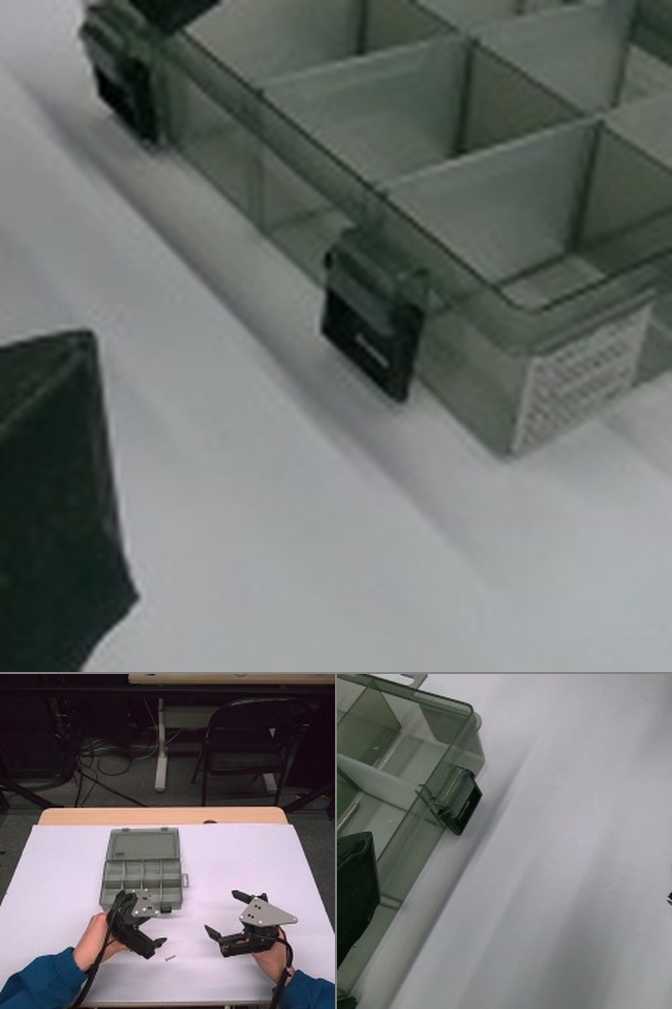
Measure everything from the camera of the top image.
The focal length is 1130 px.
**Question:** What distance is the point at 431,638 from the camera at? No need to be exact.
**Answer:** around 202 millimeters

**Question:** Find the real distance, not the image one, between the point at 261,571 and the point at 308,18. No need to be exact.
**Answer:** around 170 millimeters

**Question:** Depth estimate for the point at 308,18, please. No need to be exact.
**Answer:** around 321 millimeters

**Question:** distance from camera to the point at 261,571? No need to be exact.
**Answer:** around 214 millimeters

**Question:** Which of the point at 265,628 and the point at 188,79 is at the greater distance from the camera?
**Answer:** the point at 188,79

